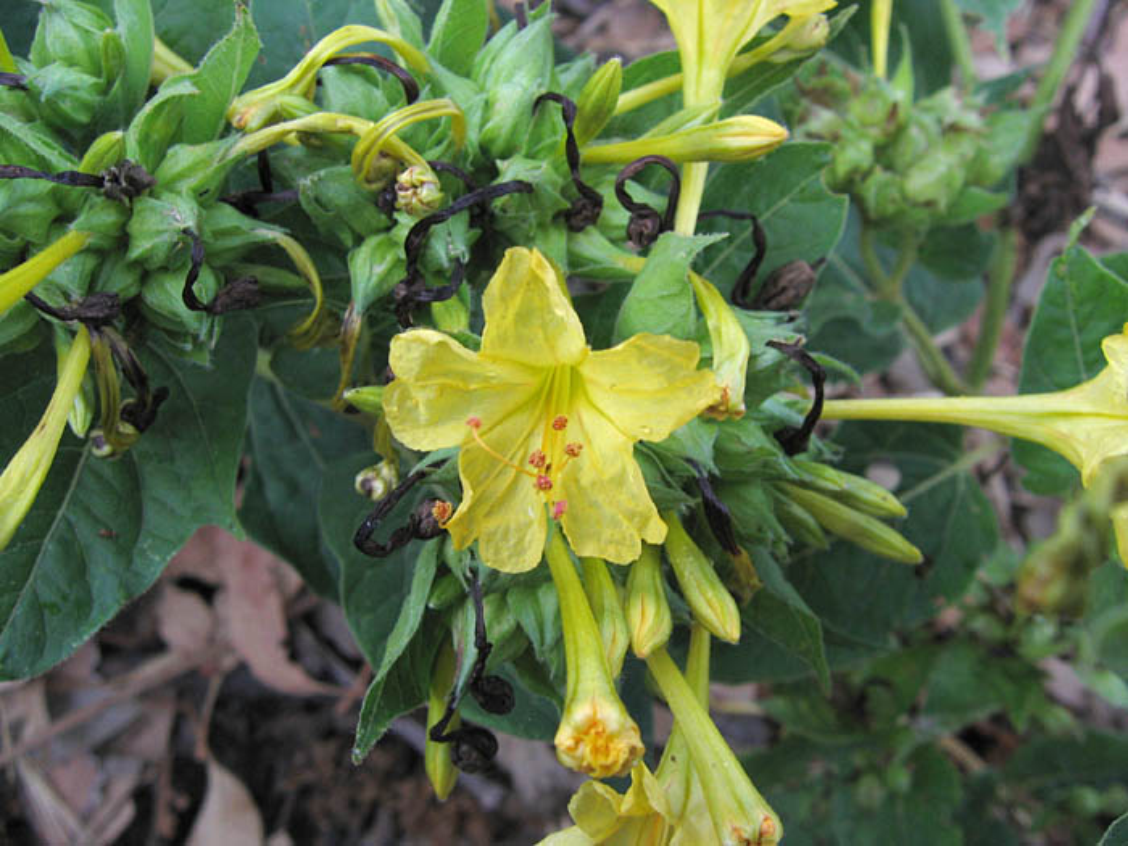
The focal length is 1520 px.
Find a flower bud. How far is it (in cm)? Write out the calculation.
Pixel: (698, 142)
Edges: (584, 155), (787, 132)
Size in the image = sqrt((787 - 584)^2 + (155 - 132)^2) = 204 px
True size ≈ 2.2 cm
Distance = focal length * true size / size in the image = 1520 * 2.2 / 204 = 16.4 cm
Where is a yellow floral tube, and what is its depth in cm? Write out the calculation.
Pixel: (587, 684)
Edges: (555, 529), (606, 777)
Size in the image = sqrt((606 - 555)^2 + (777 - 529)^2) = 253 px
True size ≈ 2.4 cm
Distance = focal length * true size / size in the image = 1520 * 2.4 / 253 = 14.4 cm
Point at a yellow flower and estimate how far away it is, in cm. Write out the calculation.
Pixel: (545, 419)
Edges: (413, 329), (664, 526)
Size in the image = sqrt((664 - 413)^2 + (526 - 329)^2) = 319 px
True size ≈ 3.2 cm
Distance = focal length * true size / size in the image = 1520 * 3.2 / 319 = 15.2 cm
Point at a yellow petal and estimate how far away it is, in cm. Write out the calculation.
Pixel: (501, 495)
Edges: (500, 569), (503, 416)
Size in the image = sqrt((503 - 500)^2 + (569 - 416)^2) = 153 px
True size ≈ 1.5 cm
Distance = focal length * true size / size in the image = 1520 * 1.5 / 153 = 14.9 cm
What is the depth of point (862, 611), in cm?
21.9
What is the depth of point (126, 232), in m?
0.157
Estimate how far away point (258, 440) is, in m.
0.230
